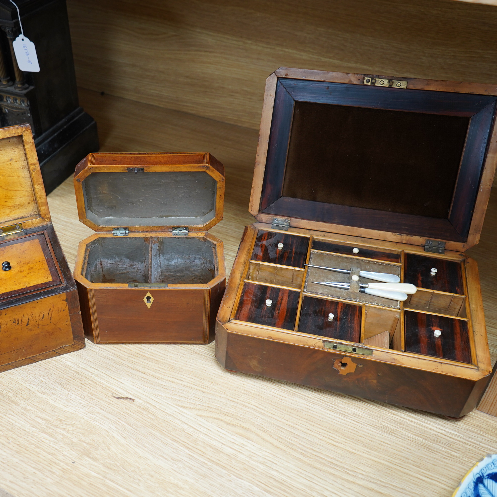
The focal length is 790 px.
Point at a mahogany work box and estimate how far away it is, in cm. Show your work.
Location: (365, 223)
Endpoints: (350, 394), (383, 77)
Apparent size = sqrt((383 - 350)^2 + (394 - 77)^2) = 319 px
Physical size: about 36.0 cm
Distance from the camera = focal length * physical size / apparent size = 790 * 36.0 / 319 = 89.2 cm
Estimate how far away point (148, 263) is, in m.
0.979
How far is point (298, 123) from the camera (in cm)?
92.2
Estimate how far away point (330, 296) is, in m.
0.879
